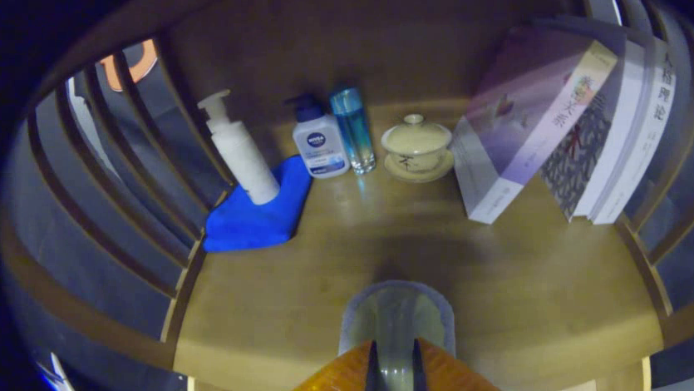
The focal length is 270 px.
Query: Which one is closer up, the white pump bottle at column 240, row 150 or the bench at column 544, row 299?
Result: the bench
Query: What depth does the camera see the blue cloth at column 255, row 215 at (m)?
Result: 0.318 m
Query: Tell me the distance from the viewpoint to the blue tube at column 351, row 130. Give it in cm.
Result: 31.7 cm
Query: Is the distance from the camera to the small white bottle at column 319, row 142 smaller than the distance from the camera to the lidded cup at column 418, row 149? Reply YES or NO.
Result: NO
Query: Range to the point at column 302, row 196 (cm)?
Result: 34.5 cm
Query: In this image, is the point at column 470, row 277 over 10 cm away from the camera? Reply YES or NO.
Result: YES
